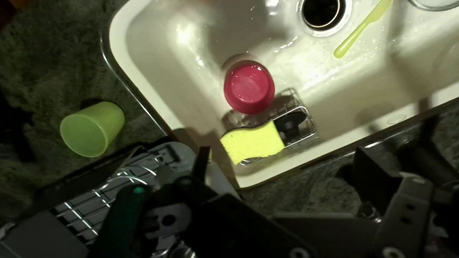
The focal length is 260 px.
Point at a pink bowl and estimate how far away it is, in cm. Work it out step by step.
Position in the image: (249, 83)
Edge pixels: (249, 61), (249, 114)
Span in pixels = 114 − 61 = 53 px
Physical span ≈ 12.6 cm
Distance from the camera = focal length × physical span / span in pixels = 260 × 12.6 / 53 = 61.8 cm
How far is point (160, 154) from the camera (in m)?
0.479
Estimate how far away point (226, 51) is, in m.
0.622
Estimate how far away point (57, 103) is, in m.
0.490
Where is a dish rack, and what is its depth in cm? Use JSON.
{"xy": [81, 211], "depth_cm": 55.6}
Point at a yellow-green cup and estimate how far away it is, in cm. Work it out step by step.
Position in the image: (91, 126)
Edge pixels: (85, 108), (104, 152)
Span in pixels = √((104 − 85)² + (152 − 108)²) = 48 px
Physical span ≈ 7.5 cm
Distance from the camera = focal length × physical span / span in pixels = 260 × 7.5 / 48 = 40.6 cm
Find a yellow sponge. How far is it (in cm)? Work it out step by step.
Position in the image: (249, 142)
Edge pixels: (225, 149), (279, 135)
Span in pixels = √((279 − 225)² + (149 − 135)²) = 56 px
Physical span ≈ 11.4 cm
Distance from the camera = focal length × physical span / span in pixels = 260 × 11.4 / 56 = 52.9 cm
